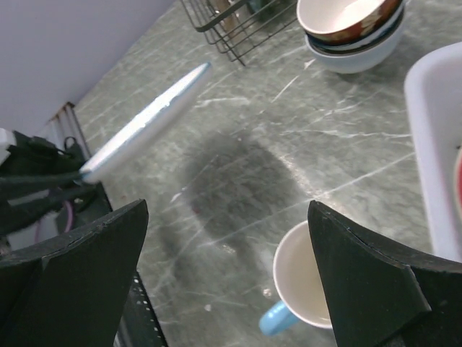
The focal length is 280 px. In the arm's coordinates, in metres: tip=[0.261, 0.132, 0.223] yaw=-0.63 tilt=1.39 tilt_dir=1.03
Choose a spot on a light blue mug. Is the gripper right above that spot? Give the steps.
Light blue mug: pixel (296, 272)
Going straight down, the gripper lands at: (300, 256)
Offset right in the picture: about -0.009 m
Offset up in the picture: about -0.011 m
Picture right, in the arm's axes = (cos(yaw), sin(yaw)) = (cos(-0.63), sin(-0.63)) = (0.808, -0.589)
Picture up, in the arm's axes = (-sin(yaw), cos(yaw)) = (0.589, 0.808)
Move = offset right * picture right + offset up * picture up = -0.009 * (0.808, -0.589) + (-0.011) * (0.589, 0.808) = (-0.014, -0.004) m
New position = tip + move = (0.261, 0.132) + (-0.014, -0.004) = (0.247, 0.128) m
Length of the move = sqrt((-0.014)^2 + (-0.004)^2) = 0.015 m
Lined up (within 0.02 m)? 0.015 < 0.02, so yes
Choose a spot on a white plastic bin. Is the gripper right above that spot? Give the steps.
White plastic bin: pixel (434, 79)
Going straight down, the gripper lands at: (300, 256)
Offset right in the picture: about 0.140 m
Offset up in the picture: about 0.136 m
Picture right, in the arm's axes = (cos(yaw), sin(yaw)) = (cos(-0.63), sin(-0.63)) = (0.808, -0.589)
Picture up, in the arm's axes = (-sin(yaw), cos(yaw)) = (0.589, 0.808)
Move = offset right * picture right + offset up * picture up = 0.140 * (0.808, -0.589) + 0.136 * (0.589, 0.808) = (0.193, 0.027) m
New position = tip + move = (0.261, 0.132) + (0.193, 0.027) = (0.454, 0.159) m
Length of the move = sqrt(0.193^2 + 0.027^2) = 0.195 m
Lined up (within 0.02 m)? 0.195 >= 0.02, so no
